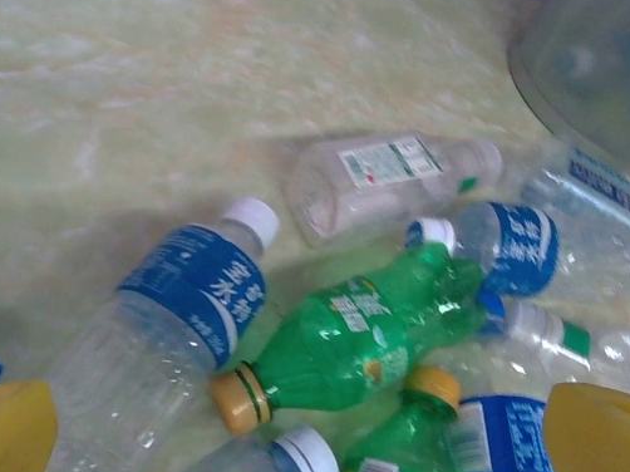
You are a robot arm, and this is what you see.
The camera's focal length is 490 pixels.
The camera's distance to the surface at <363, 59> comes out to 44.7 centimetres.
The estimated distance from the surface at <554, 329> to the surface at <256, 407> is 19.8 centimetres.
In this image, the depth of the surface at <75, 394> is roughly 18.9 centimetres.
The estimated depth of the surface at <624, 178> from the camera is 39.8 centimetres.
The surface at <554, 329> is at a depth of 31.8 centimetres.
